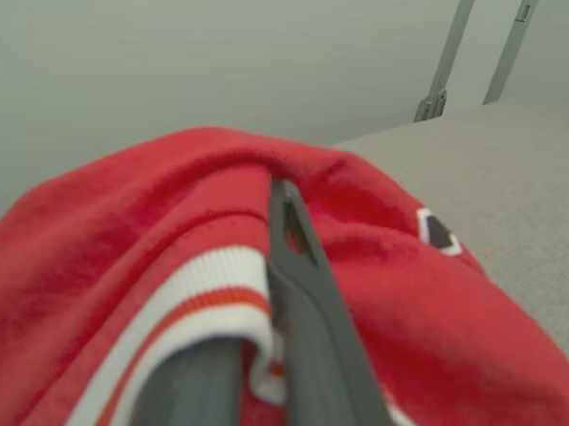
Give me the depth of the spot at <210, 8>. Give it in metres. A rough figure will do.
About 0.56 metres from the camera.
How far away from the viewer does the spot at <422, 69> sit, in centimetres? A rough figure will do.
It's 96 centimetres away.
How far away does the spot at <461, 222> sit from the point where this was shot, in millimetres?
Roughly 394 millimetres.
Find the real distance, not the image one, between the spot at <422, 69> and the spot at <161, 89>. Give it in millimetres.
Approximately 598 millimetres.
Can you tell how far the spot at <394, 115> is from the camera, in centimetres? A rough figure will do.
The depth is 99 centimetres.
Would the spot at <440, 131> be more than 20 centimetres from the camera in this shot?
yes
